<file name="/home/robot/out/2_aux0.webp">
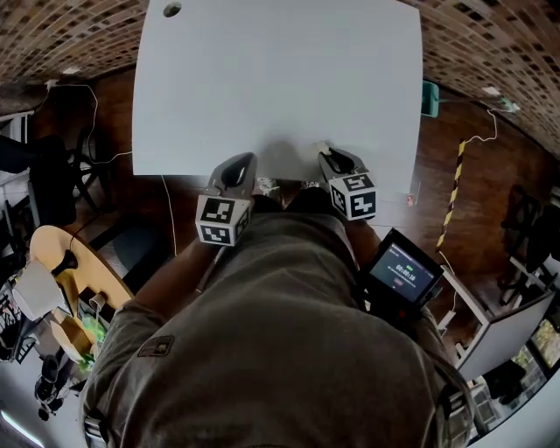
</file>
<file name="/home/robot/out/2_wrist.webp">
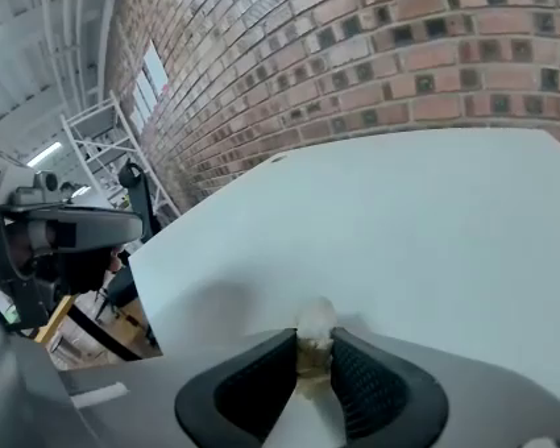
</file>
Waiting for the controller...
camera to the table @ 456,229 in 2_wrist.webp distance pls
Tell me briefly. Somewhere near 13.2 centimeters.
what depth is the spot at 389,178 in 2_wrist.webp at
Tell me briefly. 25.3 centimeters or so.
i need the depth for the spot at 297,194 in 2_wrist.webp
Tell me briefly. Close to 33.5 centimeters.
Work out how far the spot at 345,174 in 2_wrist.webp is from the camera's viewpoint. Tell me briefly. About 32.2 centimeters.
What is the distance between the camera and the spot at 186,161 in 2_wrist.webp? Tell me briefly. Close to 139.8 centimeters.
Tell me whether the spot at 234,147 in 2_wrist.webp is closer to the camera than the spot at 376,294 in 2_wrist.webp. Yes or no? no
